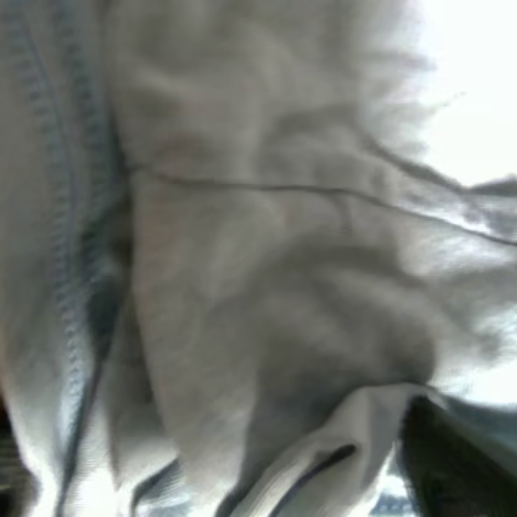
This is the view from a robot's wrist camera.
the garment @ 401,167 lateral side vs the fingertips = Right.
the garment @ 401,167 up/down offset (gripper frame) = 1.8in up.
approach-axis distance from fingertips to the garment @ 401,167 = 1.0in.
